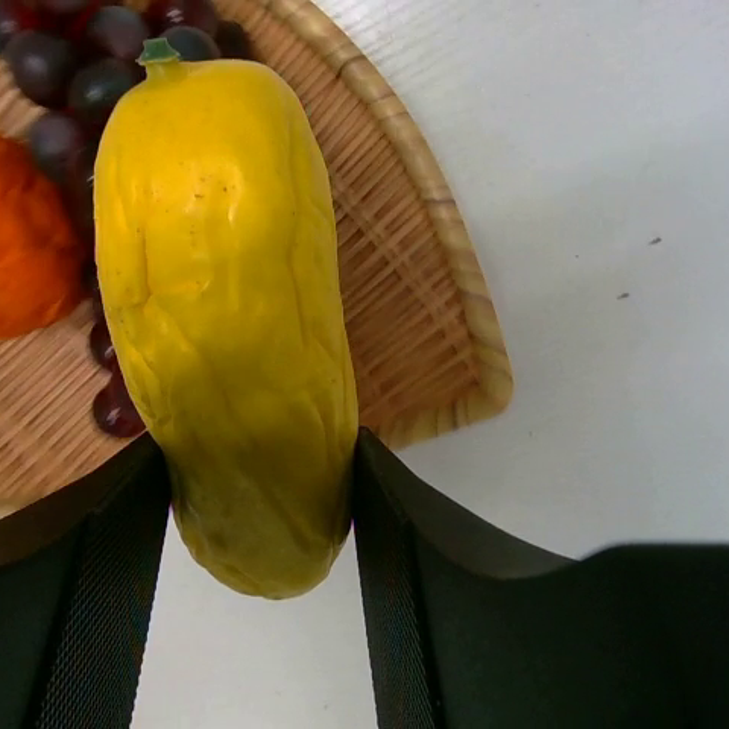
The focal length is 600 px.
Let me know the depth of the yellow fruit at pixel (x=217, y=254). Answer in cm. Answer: 10.0 cm
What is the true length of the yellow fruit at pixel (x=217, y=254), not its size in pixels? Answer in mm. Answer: 111 mm
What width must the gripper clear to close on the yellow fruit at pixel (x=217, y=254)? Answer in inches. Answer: 1.8 in
